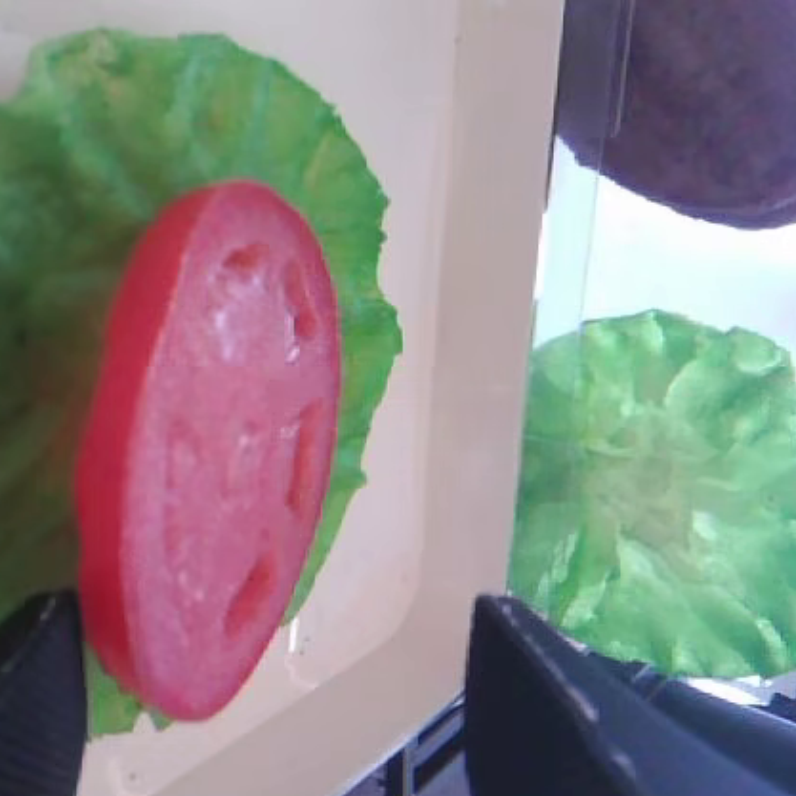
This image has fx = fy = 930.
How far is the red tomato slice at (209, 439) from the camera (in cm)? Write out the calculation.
Actual size: about 7.4 cm
Edges: (150, 704), (266, 188)
Size in pixels = sqrt((266 - 150)^2 + (704 - 188)^2) = 529 px
Distance from the camera = focal length * actual size / size in pixels = 930 * 7.4 / 529 = 13.0 cm
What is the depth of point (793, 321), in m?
0.567
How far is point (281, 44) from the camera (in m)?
0.189
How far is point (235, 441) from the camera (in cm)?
13.6
